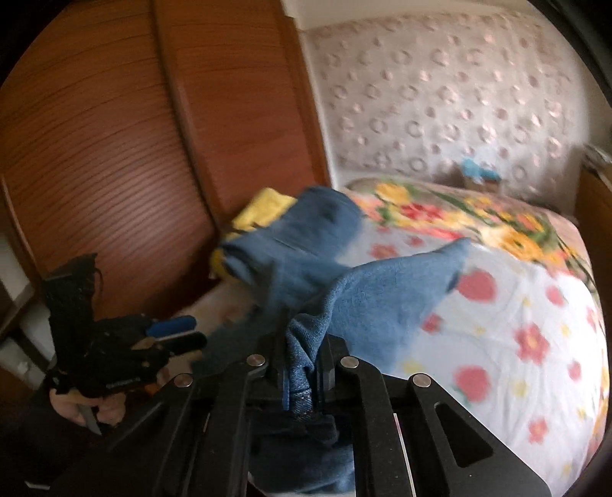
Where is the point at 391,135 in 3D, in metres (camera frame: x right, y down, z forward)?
(0.787, -1.009, 1.741)

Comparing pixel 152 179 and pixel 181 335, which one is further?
pixel 152 179

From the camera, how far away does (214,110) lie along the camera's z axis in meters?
0.738

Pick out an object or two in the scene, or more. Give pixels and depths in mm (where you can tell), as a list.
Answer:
- flowered sheet (516, 344)
- wooden wardrobe (115, 153): 530 mm
- jeans (383, 294)

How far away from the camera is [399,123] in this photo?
162.7 cm

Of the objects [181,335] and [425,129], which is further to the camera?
[425,129]

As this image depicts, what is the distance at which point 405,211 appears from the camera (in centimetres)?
105.6

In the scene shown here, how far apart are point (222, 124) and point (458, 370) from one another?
3.242 ft

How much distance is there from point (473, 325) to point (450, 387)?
0.314 feet

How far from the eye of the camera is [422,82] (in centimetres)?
128.4

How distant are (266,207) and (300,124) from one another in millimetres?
654

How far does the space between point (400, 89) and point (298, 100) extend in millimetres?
1035

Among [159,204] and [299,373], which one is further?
[159,204]

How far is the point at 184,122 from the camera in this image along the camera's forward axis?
0.664 meters

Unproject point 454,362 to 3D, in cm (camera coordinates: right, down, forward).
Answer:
(18.1, 12.8, 21.0)

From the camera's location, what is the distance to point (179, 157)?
2.376ft

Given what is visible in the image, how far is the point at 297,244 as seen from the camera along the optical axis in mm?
402

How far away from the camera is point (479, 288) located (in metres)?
0.280
